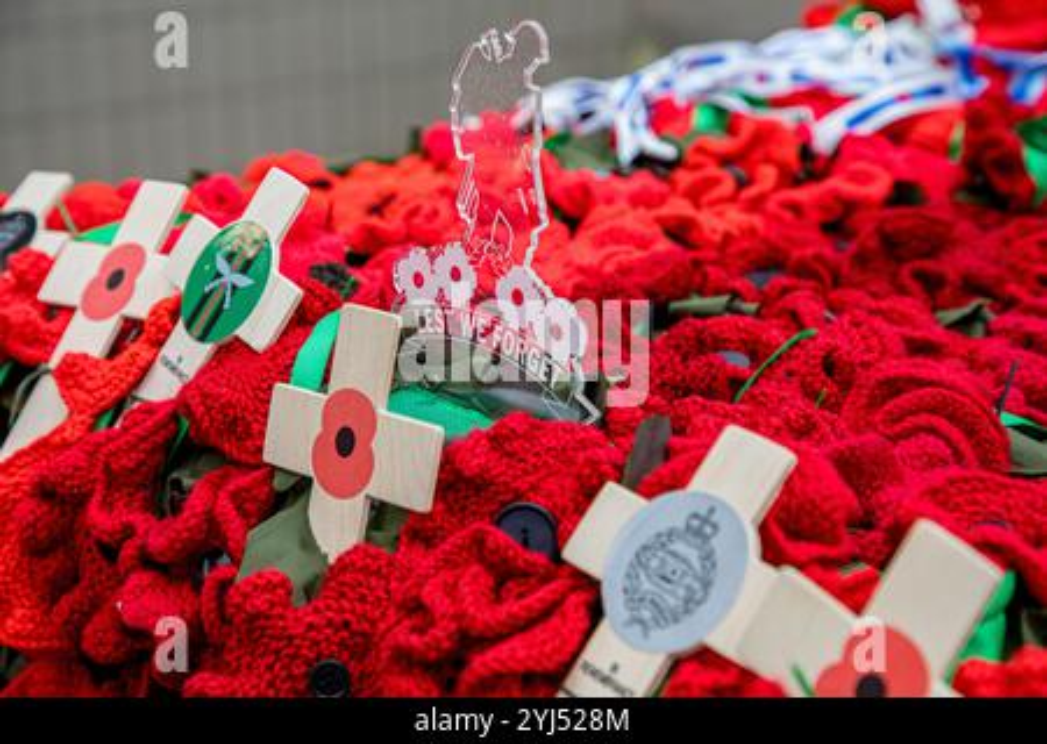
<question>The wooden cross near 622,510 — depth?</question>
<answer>Close to 53.3 centimetres.</answer>
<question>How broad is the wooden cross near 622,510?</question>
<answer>Roughly 4.2 centimetres.</answer>
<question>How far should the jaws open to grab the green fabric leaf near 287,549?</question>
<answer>2.3 centimetres, roughly.</answer>
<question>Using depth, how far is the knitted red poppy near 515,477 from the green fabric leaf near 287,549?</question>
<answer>It comes to 6.8 centimetres.</answer>
